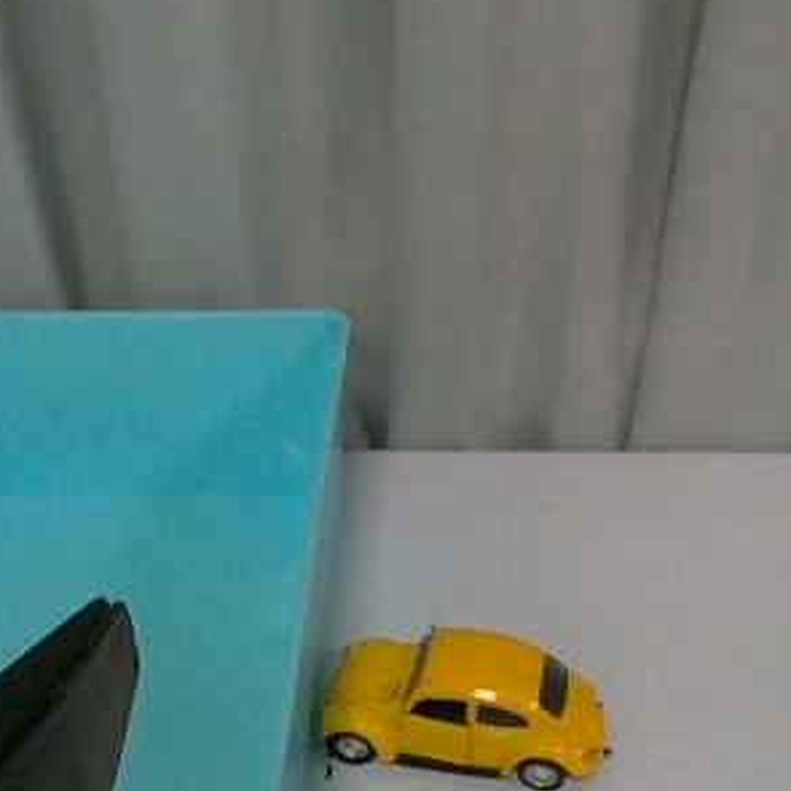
[request] distance from camera to the toy at 462,701?
A: 80 centimeters
B: 38 centimeters
C: 8 centimeters
D: 18 centimeters
[reply] B
[request] Work out how long the toy at 462,701 is.
A: 15 centimeters
B: 10 centimeters
[reply] B
[request] Any idea how wide the toy at 462,701 is?
A: 11 centimeters
B: 5 centimeters
[reply] B
